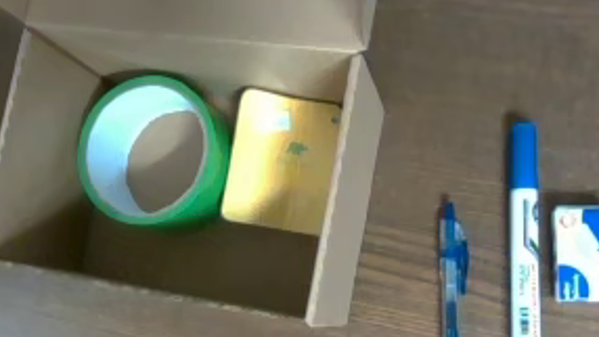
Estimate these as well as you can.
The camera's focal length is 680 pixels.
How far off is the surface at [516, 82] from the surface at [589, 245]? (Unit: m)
0.107
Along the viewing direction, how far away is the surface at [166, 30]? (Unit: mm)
360
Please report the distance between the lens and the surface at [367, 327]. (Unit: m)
0.405
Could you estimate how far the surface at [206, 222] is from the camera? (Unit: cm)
43.6
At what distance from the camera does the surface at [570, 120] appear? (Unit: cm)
40.2
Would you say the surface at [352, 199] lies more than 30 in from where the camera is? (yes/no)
No
